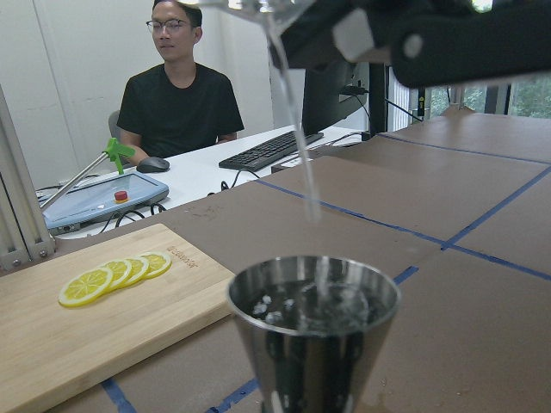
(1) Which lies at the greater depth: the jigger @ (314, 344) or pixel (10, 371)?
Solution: pixel (10, 371)
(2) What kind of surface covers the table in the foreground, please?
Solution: Brown covering with blue tape lines
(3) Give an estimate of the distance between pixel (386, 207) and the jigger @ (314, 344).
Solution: ~54.9 centimetres
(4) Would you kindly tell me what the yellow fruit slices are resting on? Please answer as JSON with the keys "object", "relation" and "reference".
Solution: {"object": "lemon slices", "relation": "on", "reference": "wooden cutting board"}
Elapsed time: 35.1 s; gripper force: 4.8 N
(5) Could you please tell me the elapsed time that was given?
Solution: The elapsed time given is 35.1 s.
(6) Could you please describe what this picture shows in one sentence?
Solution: A clear liquid is being poured into a shiny metal cup, with sliced lemon on a wooden board nearby and a man in a black T-shirt sitting in the background.
